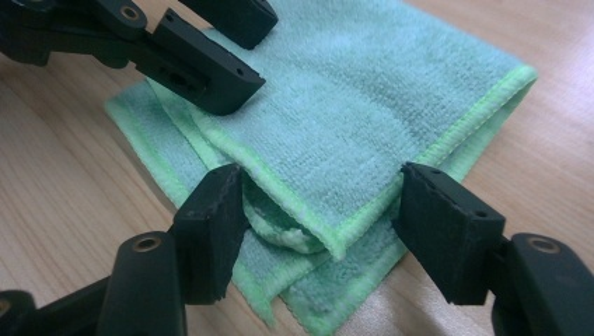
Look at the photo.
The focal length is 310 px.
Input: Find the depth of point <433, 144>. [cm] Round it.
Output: 9cm
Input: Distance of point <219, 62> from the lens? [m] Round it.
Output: 0.10m
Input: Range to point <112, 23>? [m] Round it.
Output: 0.08m
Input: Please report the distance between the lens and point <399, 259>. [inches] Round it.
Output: 4in
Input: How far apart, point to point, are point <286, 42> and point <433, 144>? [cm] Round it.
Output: 8cm
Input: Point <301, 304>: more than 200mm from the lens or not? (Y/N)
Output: N
